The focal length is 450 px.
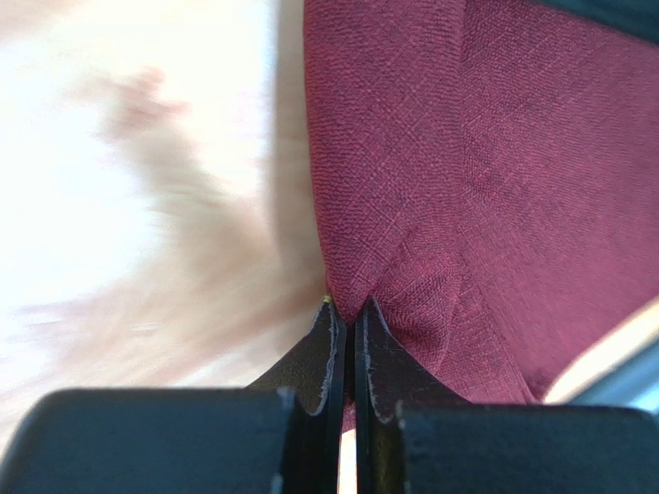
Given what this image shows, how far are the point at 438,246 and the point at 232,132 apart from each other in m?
0.08

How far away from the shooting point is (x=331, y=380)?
0.267ft

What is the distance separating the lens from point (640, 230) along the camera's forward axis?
199mm

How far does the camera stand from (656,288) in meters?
0.22

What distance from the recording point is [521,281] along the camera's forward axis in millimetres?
186

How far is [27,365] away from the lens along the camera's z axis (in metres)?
0.14

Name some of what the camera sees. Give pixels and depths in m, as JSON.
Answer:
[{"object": "napkin", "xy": [526, 185], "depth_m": 0.173}]

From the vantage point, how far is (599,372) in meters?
0.22

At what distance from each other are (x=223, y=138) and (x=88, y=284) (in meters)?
0.06

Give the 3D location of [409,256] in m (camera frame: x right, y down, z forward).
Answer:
(0.027, 0.003, 0.149)

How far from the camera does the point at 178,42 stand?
0.12m

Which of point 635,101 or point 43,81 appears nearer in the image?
point 43,81

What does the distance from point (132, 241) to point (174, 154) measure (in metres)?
0.03

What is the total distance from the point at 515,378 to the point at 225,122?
0.550ft

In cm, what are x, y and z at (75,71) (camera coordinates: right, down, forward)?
(-6.4, -4.5, 11.6)

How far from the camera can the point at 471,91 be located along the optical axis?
0.495 ft

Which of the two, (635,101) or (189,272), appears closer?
(189,272)

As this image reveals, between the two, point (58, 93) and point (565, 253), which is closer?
point (58, 93)
